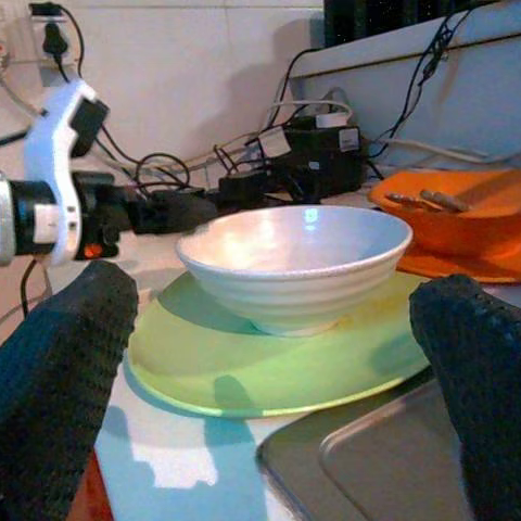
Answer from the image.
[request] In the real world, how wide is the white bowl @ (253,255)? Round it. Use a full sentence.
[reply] The width of the white bowl @ (253,255) is 12 centimeters.
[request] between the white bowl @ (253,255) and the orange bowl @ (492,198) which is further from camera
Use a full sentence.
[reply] Comparing how far the white bowl @ (253,255) and the orange bowl @ (492,198) are from the camera, the farther is the orange bowl.
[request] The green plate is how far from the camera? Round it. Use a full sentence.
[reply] The green plate lies at roughly 28 centimeters from the camera.
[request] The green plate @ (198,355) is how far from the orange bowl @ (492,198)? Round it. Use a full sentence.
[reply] Between the orange bowl @ (492,198) and the green plate @ (198,355), the distance is 35 centimeters.
